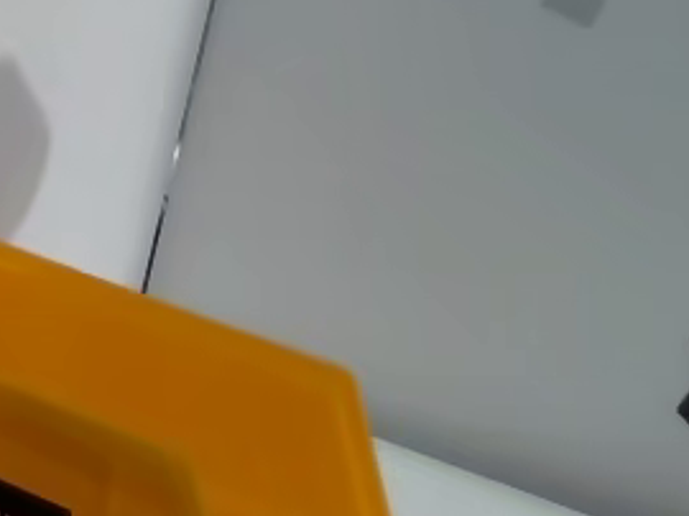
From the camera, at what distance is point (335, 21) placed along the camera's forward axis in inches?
33.85

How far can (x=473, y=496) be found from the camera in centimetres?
81.3

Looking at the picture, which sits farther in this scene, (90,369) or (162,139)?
(162,139)

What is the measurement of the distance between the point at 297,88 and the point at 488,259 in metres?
0.141

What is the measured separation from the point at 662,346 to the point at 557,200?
0.301 feet

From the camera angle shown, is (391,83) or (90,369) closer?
(90,369)

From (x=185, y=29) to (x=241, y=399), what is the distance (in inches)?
13.55

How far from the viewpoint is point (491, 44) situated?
33.03 inches

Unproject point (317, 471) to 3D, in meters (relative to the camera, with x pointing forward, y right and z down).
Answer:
(0.560, -0.010, 0.076)

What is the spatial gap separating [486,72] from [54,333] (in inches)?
13.17

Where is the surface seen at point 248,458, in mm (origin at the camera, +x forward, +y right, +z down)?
(570, -35, 74)

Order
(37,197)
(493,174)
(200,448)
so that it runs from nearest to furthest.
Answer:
(200,448), (37,197), (493,174)

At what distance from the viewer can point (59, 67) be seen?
2.397ft

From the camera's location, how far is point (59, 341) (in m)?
0.594

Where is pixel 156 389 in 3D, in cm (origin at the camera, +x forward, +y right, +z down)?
(58.1, -7.0, 5.0)

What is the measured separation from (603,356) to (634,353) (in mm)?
15

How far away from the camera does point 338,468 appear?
0.557 m

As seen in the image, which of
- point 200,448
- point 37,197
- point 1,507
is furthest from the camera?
point 37,197

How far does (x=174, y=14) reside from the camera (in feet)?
2.747

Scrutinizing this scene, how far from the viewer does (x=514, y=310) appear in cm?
85.4

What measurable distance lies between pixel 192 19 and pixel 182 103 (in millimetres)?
51

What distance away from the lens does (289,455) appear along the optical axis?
564 millimetres

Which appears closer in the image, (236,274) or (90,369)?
(90,369)
